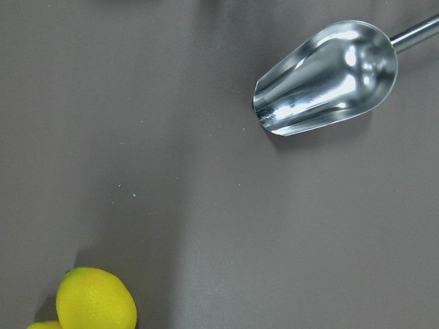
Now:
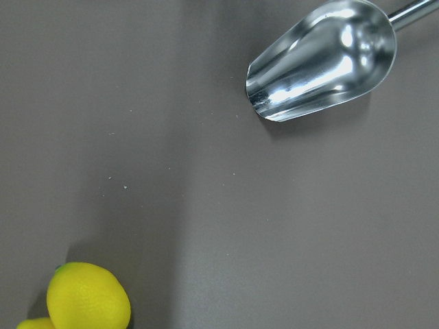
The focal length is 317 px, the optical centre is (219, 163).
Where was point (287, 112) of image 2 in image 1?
[291, 126]
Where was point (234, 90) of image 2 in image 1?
[242, 104]
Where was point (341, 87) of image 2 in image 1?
[344, 104]
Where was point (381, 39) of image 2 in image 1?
[383, 60]
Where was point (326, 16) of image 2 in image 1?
[331, 36]
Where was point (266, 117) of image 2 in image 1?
[271, 131]
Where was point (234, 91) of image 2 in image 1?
[242, 105]
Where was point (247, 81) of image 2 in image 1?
[255, 96]
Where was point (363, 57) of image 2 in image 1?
[366, 77]
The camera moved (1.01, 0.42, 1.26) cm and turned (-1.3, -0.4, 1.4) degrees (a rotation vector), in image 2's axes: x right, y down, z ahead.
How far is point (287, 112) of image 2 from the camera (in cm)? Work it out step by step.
Same point in image 1: (291, 126)
Lens distortion: small
Without the rotation = (291, 126) rotated by (1.3, 0.4, -1.4) degrees = (293, 117)
Disparity in x = 293 - 287 = 6 px, too small to triangulate
Estimated depth ≈ 33.4 cm
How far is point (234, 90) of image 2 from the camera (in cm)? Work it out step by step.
Same point in image 1: (242, 104)
Lens distortion: small
Without the rotation = (242, 104) rotated by (1.3, 0.4, -1.4) degrees = (243, 96)
Disparity in x = 243 - 234 = 9 px, too small to triangulate
Estimated depth ≈ 34.8 cm
